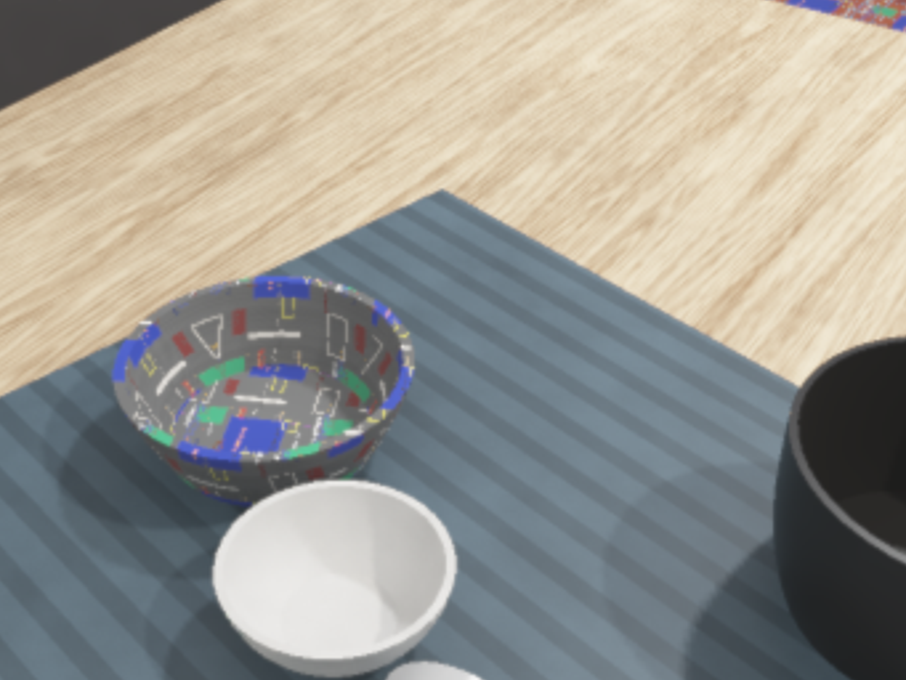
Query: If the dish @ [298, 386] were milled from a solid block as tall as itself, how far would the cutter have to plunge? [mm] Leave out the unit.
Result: 36
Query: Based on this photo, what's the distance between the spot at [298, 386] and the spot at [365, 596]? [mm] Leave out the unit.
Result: 125
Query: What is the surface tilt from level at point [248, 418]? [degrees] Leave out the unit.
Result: 0
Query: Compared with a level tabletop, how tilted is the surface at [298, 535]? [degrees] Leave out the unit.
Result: 59
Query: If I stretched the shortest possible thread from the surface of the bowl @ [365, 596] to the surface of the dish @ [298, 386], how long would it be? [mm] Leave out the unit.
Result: 9
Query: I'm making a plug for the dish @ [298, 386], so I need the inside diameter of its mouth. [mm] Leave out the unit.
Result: 110
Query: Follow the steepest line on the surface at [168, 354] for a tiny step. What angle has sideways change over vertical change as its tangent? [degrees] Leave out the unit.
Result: 22
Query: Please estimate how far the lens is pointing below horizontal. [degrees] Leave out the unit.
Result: 37
